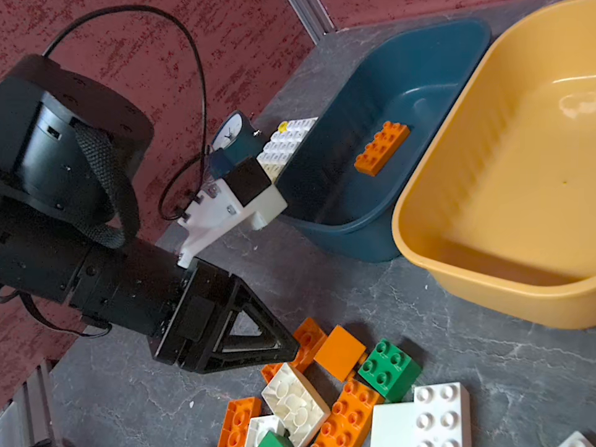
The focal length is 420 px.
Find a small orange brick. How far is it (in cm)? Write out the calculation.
Pixel: (371, 161)
Endpoints: (362, 172), (400, 124)
Span in the image = √((400 - 362)² + (172 - 124)²) = 61 px
Actual span ≈ 6.6 cm
Distance = focal length × actual span / span in the image = 420 × 6.6 / 61 = 45.4 cm
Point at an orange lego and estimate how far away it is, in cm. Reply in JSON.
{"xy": [244, 408], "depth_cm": 37.0}
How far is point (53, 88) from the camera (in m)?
0.215
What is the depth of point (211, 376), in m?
0.429
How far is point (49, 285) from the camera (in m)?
0.249
